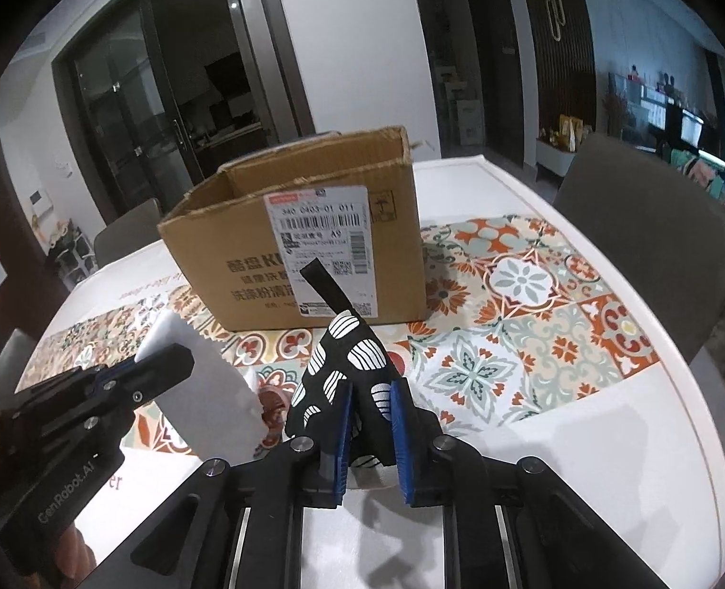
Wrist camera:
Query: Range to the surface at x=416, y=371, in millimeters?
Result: 228 millimeters
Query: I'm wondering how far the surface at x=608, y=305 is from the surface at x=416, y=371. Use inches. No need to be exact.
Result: 9 inches
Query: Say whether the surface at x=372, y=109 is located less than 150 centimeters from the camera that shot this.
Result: yes
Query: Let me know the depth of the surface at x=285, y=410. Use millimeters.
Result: 220 millimeters
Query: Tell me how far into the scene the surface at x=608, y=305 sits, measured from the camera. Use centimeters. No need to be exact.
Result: 22 centimeters
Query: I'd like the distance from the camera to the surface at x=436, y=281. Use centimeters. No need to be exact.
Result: 30 centimeters
